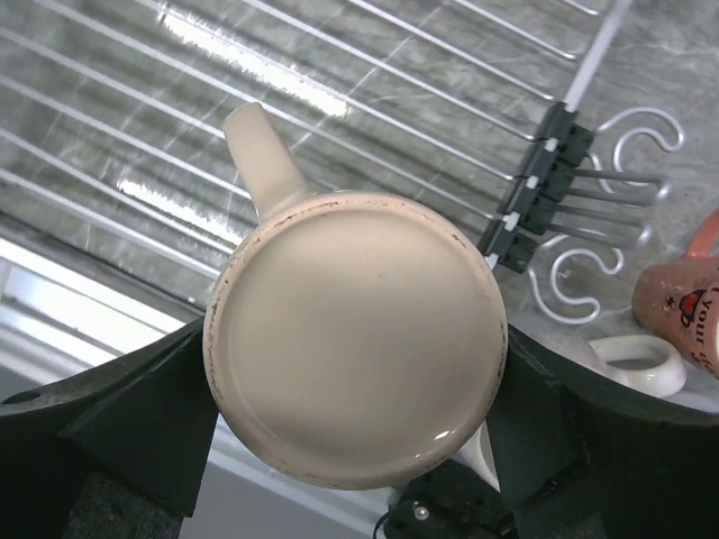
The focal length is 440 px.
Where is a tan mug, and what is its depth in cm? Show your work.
Pixel: (355, 320)
Opposite edges: (247, 446), (398, 197)
Size in the image = √((398 − 247)² + (446 − 197)²) = 291 px
Actual size ≈ 6.8 cm
Depth = focal length × actual size ÷ size in the image = 440 × 6.8 ÷ 291 = 10.3 cm
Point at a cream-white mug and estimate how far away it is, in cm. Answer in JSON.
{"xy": [663, 381], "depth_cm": 21.8}
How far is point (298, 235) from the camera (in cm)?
10.1
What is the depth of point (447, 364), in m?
0.107
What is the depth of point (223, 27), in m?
0.273
